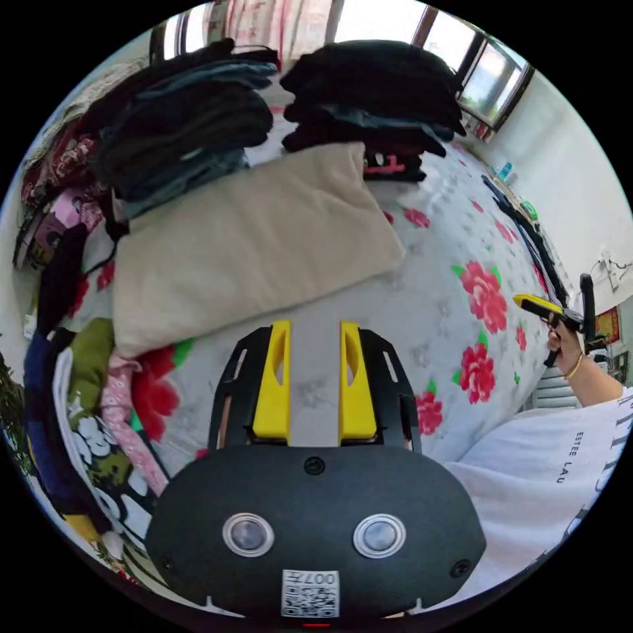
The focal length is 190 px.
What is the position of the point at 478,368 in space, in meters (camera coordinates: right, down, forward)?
(0.304, 0.087, 0.268)

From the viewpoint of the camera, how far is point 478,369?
0.27 meters

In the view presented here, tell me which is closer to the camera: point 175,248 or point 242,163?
point 175,248

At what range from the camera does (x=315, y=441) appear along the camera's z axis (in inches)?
8.14

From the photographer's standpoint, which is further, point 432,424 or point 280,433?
point 432,424

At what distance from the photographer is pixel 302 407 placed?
218mm

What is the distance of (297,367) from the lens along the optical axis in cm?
23.2

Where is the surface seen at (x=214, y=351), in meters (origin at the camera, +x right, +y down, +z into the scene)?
(-0.136, 0.038, 0.219)

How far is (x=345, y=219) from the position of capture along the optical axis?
27.0cm

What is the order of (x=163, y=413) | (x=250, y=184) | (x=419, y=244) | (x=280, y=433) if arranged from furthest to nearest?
(x=419, y=244) → (x=250, y=184) → (x=163, y=413) → (x=280, y=433)

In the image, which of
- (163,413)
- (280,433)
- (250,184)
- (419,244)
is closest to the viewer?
(280,433)

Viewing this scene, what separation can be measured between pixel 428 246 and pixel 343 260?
0.751ft

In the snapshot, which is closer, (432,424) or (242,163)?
(432,424)

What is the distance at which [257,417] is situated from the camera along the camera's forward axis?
6.4cm

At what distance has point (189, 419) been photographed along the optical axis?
0.619ft

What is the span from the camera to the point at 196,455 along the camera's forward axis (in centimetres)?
17.9

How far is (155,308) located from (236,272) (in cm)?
12.2

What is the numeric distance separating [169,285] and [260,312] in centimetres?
13.8

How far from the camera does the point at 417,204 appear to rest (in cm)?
38.1

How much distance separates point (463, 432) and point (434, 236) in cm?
40.7

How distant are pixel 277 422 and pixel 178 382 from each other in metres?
0.22

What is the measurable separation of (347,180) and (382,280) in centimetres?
19.6

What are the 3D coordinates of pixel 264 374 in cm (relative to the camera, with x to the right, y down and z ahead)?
(-2.5, 2.4, 8.2)
